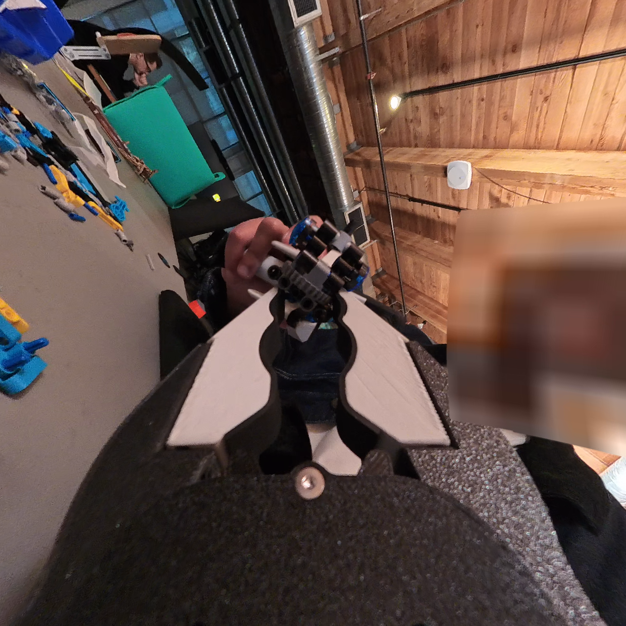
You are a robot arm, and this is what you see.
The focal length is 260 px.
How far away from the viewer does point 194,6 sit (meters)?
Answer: 4.636 meters
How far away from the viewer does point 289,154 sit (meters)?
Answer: 4.896 meters
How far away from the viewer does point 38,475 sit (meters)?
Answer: 0.110 meters
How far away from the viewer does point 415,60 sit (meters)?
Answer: 2.633 meters
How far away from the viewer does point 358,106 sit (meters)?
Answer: 3.617 meters
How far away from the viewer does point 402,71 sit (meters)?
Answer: 2.812 meters
